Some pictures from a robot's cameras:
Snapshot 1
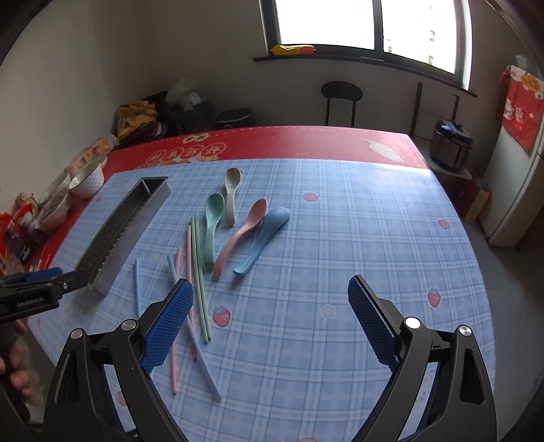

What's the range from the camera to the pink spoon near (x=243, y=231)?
31.4 centimeters
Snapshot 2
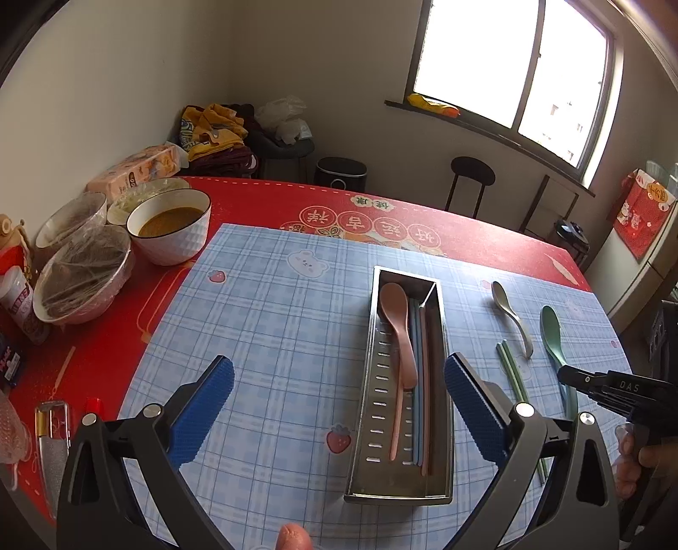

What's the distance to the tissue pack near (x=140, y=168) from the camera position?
45.3 centimeters
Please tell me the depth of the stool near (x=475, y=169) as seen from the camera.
108.1 centimeters
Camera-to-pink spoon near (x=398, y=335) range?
30.0 centimeters
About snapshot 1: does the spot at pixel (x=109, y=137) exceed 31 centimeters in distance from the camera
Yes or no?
yes
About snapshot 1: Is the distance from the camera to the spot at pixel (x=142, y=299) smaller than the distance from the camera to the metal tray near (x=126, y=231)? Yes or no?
yes
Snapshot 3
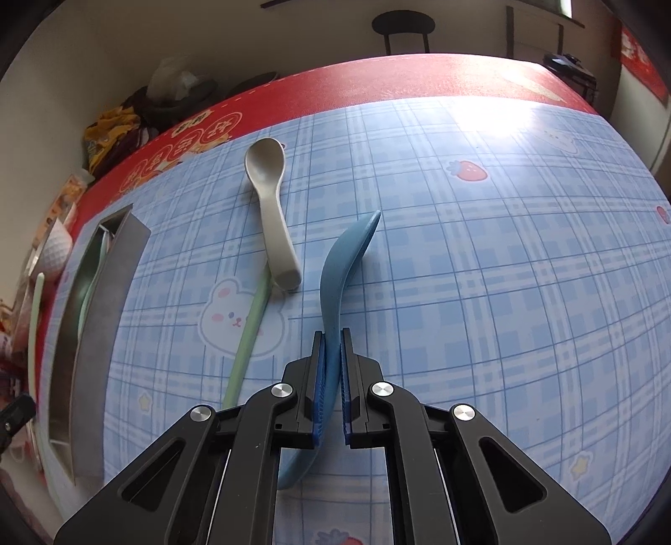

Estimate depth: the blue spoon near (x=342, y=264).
11.7 centimeters
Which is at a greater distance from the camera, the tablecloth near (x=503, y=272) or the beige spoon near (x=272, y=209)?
the beige spoon
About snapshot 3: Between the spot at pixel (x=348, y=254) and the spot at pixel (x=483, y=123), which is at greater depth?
the spot at pixel (x=483, y=123)
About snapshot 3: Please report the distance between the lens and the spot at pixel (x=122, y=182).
36.5 centimeters
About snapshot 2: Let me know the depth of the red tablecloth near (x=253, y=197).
52.5 centimeters
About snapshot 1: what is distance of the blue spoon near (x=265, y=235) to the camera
31.6 centimeters
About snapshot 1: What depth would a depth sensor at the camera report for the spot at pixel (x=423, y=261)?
25.4 centimeters
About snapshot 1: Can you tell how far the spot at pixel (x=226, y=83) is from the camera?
109.3 centimeters
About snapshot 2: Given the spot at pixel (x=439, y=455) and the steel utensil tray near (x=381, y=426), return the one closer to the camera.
the spot at pixel (x=439, y=455)
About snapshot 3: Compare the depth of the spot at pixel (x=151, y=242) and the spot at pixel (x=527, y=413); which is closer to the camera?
the spot at pixel (x=527, y=413)
